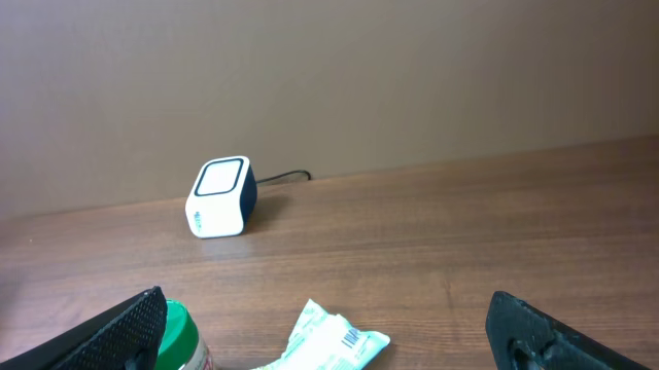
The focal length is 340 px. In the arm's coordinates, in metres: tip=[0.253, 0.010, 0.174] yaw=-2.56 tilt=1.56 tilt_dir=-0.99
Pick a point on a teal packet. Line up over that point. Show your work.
Teal packet: at (324, 344)
Going straight down, the gripper lands: below the image
Error right in the image ≈ -0.030 m
Error up in the image ≈ 0.116 m
Image right, in the arm's axes = (cos(yaw), sin(yaw)) = (cos(-2.56), sin(-2.56)) = (-0.836, -0.549)
Image up, in the arm's axes = (-sin(yaw), cos(yaw)) = (0.549, -0.836)
Move = error right * image right + error up * image up = -0.030 * (-0.836, -0.549) + 0.116 * (0.549, -0.836) = (0.089, -0.081) m
Target = tip + move = (0.253, 0.010) + (0.089, -0.081) = (0.342, -0.071) m
Distance to move = sqrt(0.089^2 + (-0.081)^2) = 0.120 m
Already lined up (within 0.02 m)? 0.120 >= 0.02, so no
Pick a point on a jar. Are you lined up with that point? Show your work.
Jar: at (180, 334)
Going straight down, the gripper lands: below the image
Error right in the image ≈ -0.122 m
Error up in the image ≈ 0.092 m
Image right, in the arm's axes = (cos(yaw), sin(yaw)) = (cos(-2.56), sin(-2.56)) = (-0.836, -0.549)
Image up, in the arm's axes = (-sin(yaw), cos(yaw)) = (0.549, -0.836)
Move = error right * image right + error up * image up = -0.122 * (-0.836, -0.549) + 0.092 * (0.549, -0.836) = (0.152, -0.010) m
Target = tip + move = (0.253, 0.010) + (0.152, -0.010) = (0.405, 0.000) m
Distance to move = sqrt(0.152^2 + (-0.010)^2) = 0.152 m
Lined up (within 0.02 m)? 0.152 >= 0.02, so no
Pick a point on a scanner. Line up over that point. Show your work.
Scanner: at (221, 195)
Going straight down, the gripper lands: below the image
Error right in the image ≈ -0.187 m
Error up in the image ≈ 0.375 m
Image right, in the arm's axes = (cos(yaw), sin(yaw)) = (cos(-2.56), sin(-2.56)) = (-0.836, -0.549)
Image up, in the arm's axes = (-sin(yaw), cos(yaw)) = (0.549, -0.836)
Move = error right * image right + error up * image up = -0.187 * (-0.836, -0.549) + 0.375 * (0.549, -0.836) = (0.362, -0.211) m
Target = tip + move = (0.253, 0.010) + (0.362, -0.211) = (0.615, -0.201) m
Distance to move = sqrt(0.362^2 + (-0.211)^2) = 0.419 m
Already lined up (within 0.02 m)? 0.419 >= 0.02, so no
